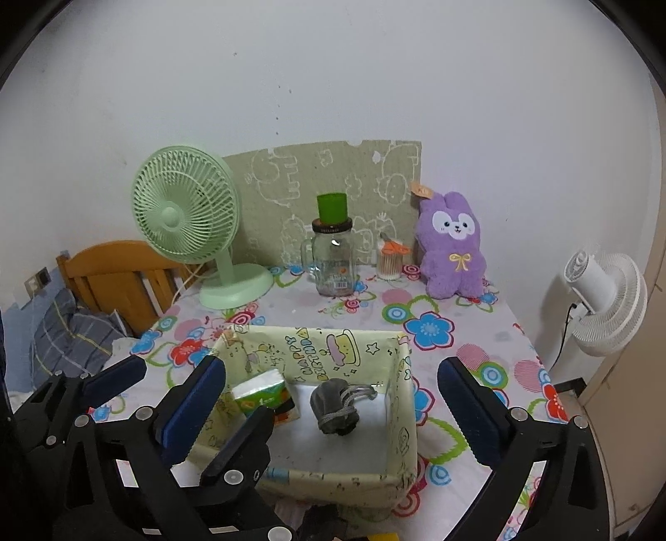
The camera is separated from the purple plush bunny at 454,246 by 43.2 cm.
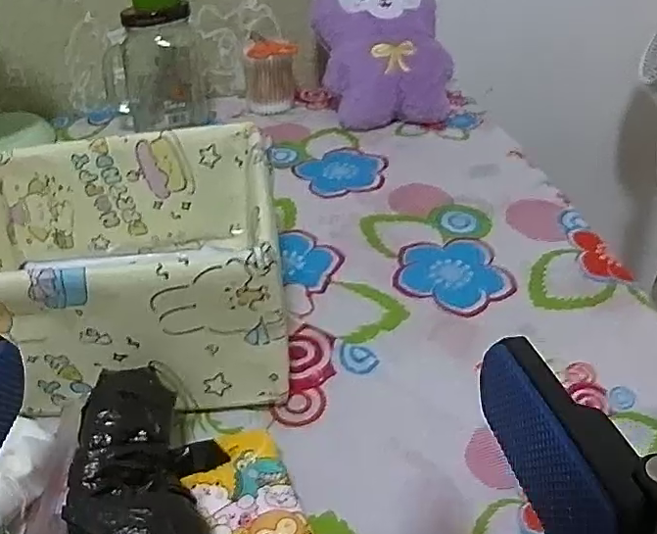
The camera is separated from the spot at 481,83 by 74.4 cm.
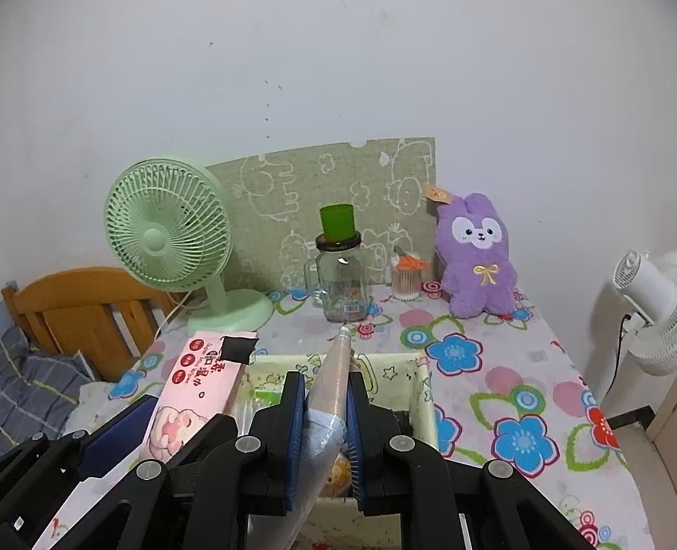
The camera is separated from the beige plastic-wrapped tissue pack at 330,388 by 10.5 cm.
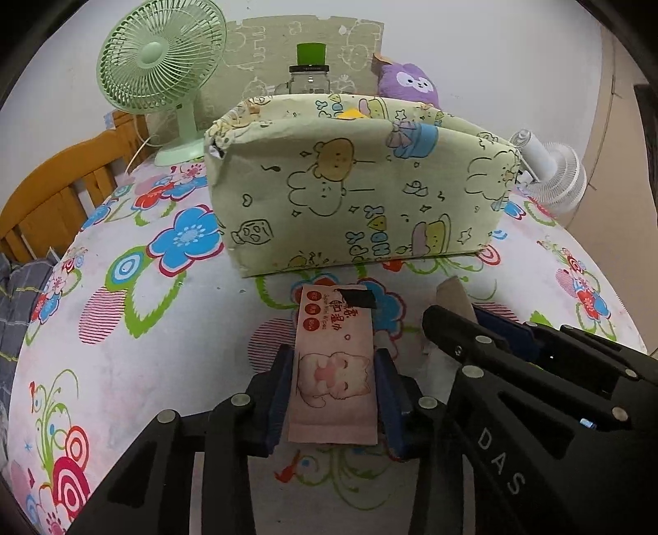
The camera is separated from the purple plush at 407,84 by 38.0 cm.
